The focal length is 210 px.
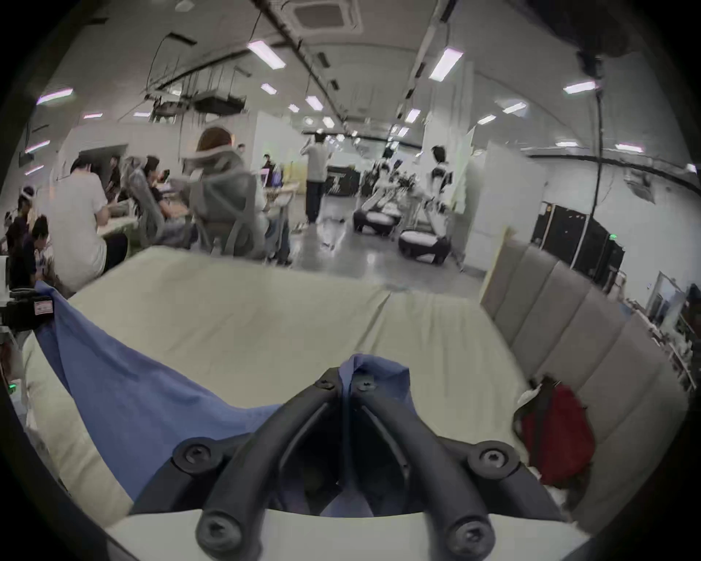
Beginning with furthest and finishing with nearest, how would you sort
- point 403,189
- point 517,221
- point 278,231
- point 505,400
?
point 403,189 > point 517,221 > point 278,231 > point 505,400

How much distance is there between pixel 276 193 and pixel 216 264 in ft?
2.99

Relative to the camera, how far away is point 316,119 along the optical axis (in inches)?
235.62

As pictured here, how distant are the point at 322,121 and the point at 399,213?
5.39 meters

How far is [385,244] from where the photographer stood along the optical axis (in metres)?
3.14

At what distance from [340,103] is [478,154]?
6.02 m

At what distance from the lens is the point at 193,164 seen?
0.67 meters

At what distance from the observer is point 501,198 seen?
212.9 cm

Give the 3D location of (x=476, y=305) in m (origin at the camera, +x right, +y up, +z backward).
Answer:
(0.585, -0.115, -0.852)

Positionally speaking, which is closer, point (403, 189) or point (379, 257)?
point (379, 257)

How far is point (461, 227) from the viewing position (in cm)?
282.9

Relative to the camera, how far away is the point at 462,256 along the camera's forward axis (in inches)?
105.88

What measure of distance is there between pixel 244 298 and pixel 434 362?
2.169 ft

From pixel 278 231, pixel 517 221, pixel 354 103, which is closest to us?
pixel 278 231

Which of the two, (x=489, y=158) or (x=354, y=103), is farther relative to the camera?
(x=354, y=103)

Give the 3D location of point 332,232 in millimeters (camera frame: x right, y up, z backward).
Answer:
(-304, 803, -3354)

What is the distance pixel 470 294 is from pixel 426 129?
4719 millimetres

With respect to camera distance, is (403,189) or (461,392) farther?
(403,189)

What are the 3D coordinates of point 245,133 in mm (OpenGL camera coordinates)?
(-3303, 4625, -4931)

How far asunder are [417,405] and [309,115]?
8.46 metres

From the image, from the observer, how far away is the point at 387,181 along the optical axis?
3.10 m

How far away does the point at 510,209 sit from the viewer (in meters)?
2.15

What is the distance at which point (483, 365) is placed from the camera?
0.53 meters
